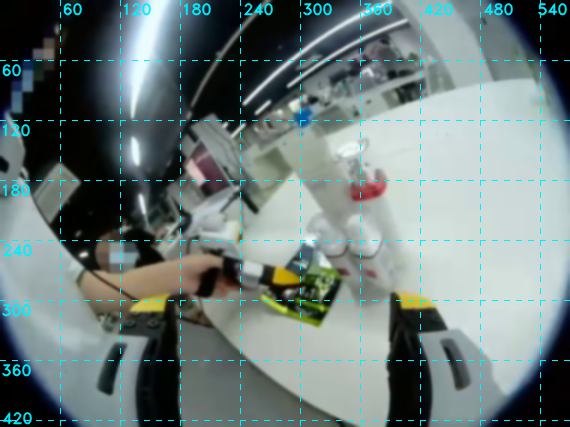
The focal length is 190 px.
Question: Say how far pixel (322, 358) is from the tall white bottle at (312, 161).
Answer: Just about 0.231 meters.

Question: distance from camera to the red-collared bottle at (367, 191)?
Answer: I'd estimate 0.166 meters.

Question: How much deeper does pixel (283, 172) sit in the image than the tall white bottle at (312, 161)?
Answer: 3.475 meters more distance.

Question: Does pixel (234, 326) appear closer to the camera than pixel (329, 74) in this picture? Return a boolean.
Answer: true

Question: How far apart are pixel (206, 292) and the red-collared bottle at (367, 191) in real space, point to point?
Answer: Estimated: 0.290 meters.

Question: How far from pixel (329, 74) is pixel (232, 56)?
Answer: roughly 2.541 meters

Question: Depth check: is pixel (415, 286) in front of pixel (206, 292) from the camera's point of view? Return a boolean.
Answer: true

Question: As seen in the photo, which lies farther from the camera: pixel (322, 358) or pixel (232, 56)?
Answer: Pixel (232, 56), it's more distant.

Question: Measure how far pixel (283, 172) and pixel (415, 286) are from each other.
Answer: Close to 3.619 meters.

